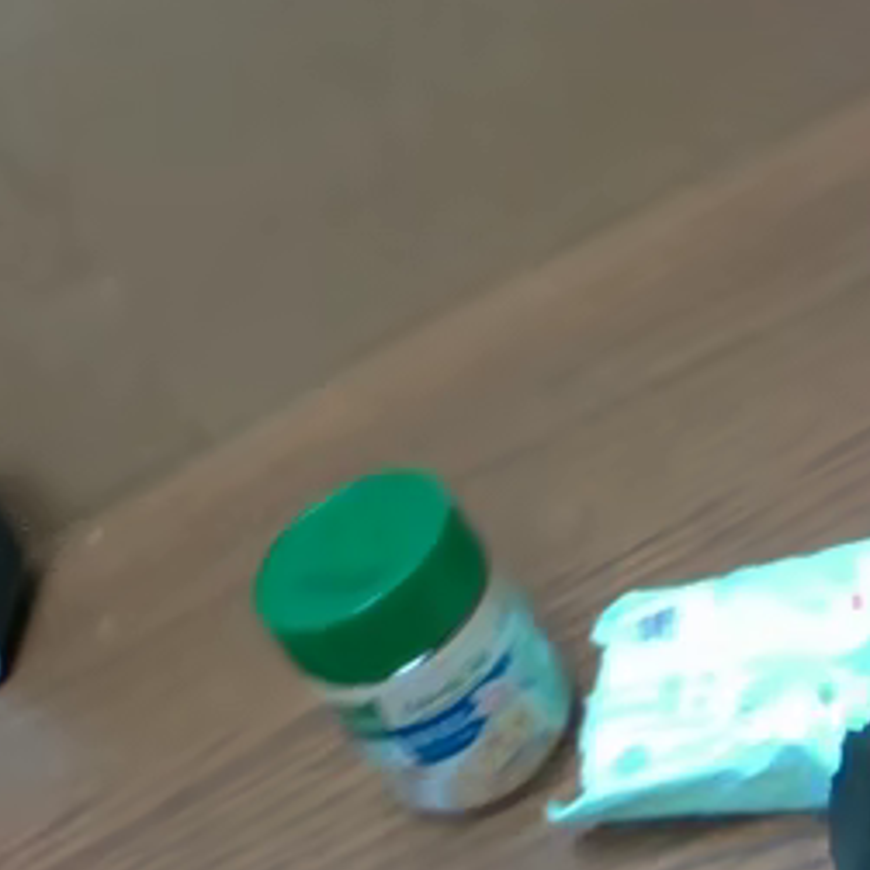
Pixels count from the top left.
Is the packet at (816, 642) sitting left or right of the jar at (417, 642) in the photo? right
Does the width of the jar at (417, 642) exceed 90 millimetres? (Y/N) N
